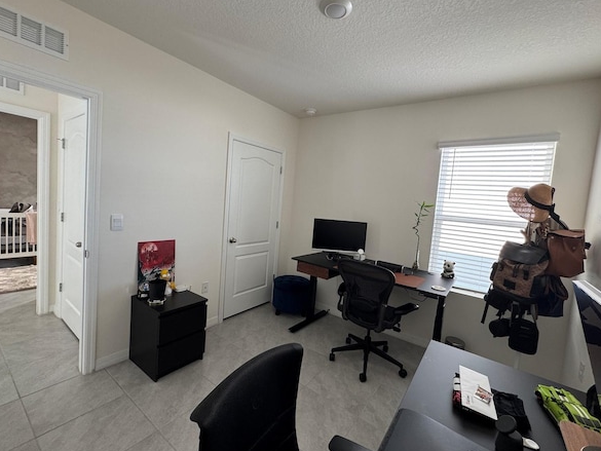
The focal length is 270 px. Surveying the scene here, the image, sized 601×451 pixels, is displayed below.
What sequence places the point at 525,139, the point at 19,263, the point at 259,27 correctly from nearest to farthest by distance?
1. the point at 259,27
2. the point at 525,139
3. the point at 19,263

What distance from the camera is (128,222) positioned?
231 cm

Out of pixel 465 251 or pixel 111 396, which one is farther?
pixel 465 251

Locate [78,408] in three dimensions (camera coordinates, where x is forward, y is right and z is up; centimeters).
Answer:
(186, -147, -121)

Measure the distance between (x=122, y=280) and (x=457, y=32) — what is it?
314 cm

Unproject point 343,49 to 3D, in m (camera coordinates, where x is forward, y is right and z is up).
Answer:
(2.01, 0.33, 1.35)

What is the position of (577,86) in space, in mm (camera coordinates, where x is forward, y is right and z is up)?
(2125, 2308, 1153)

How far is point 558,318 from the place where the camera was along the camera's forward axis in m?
2.26

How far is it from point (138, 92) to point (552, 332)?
408cm

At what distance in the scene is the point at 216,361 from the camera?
8.05 feet

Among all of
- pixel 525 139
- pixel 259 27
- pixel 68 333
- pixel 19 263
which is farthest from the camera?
pixel 19 263

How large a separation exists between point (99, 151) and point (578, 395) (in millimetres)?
3143

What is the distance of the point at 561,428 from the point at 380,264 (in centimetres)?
212

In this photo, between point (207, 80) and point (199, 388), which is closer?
point (199, 388)

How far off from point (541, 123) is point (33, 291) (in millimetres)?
6124

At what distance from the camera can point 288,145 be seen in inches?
149

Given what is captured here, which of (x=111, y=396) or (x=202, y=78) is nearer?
(x=111, y=396)

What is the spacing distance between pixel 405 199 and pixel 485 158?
0.85 metres

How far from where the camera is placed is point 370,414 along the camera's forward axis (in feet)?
6.40

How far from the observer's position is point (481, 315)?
2586 mm

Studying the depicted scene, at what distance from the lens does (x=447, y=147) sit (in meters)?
2.75

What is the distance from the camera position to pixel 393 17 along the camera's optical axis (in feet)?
5.29

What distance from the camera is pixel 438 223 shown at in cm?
286
